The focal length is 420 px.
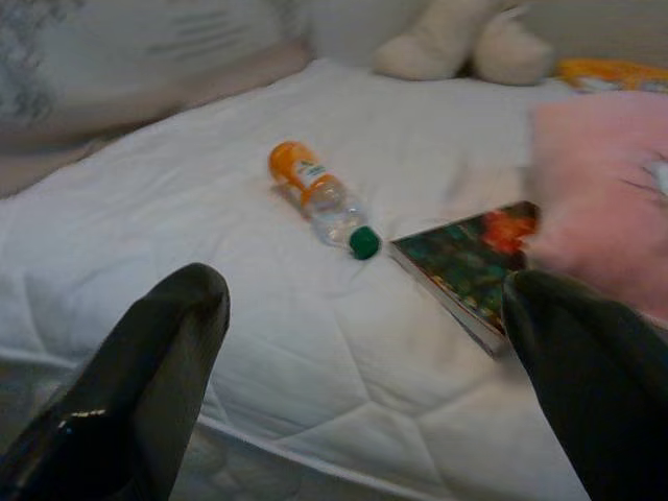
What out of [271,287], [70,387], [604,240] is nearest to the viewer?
[70,387]

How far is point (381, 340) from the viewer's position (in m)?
0.357

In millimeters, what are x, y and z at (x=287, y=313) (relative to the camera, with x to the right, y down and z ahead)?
(-42, 62, 387)

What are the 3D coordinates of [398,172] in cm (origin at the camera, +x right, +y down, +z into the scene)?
(9.3, -10.6, 61.2)

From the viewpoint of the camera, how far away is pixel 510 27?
3.560 ft

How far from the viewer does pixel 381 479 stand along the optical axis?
31.3 cm

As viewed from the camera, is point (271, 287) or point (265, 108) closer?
point (271, 287)

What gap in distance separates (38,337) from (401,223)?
0.397 metres

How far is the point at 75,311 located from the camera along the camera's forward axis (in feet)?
1.364

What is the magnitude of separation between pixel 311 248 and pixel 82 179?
36.5 cm

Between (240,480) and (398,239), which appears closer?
(240,480)

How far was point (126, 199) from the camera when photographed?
0.537 m

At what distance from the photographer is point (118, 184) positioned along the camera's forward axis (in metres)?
0.572

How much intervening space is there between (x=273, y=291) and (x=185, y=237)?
13.7 cm

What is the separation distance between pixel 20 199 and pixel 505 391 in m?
0.595

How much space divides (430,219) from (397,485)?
28.3 cm

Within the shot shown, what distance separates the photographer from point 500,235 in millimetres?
430

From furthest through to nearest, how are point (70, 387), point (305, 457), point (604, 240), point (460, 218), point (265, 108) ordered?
point (265, 108) → point (460, 218) → point (305, 457) → point (604, 240) → point (70, 387)

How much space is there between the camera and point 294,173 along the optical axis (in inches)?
19.43

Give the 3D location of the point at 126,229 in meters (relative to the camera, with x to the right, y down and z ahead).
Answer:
(-0.238, -0.019, 0.485)

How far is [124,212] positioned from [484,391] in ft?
1.455

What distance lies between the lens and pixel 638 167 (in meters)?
0.313

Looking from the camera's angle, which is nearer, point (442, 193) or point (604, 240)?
point (604, 240)
